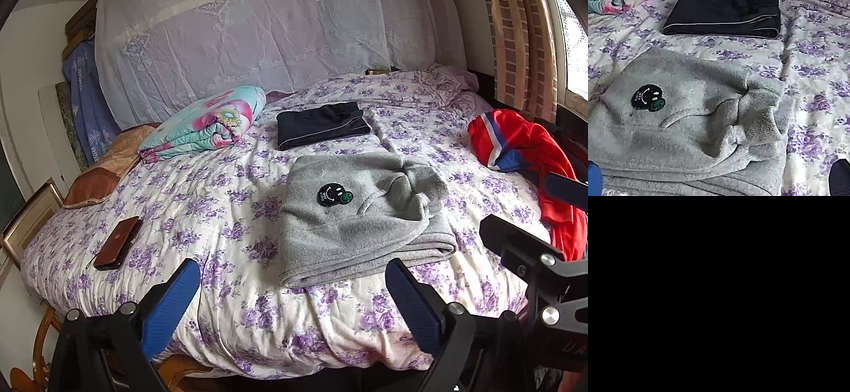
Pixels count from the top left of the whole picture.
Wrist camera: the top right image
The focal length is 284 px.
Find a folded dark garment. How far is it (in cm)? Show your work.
Position in the image: (724, 19)
Edges: (671, 11), (780, 16)
Size in pixels = √((780 − 671)² + (16 − 11)²) = 109 px
True size ≈ 26.8 cm
Depth = focal length × true size ÷ size in pixels = 284 × 26.8 ÷ 109 = 69.8 cm
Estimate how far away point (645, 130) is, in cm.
30.4
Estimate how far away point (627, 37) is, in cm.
60.5
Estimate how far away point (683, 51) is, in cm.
57.1
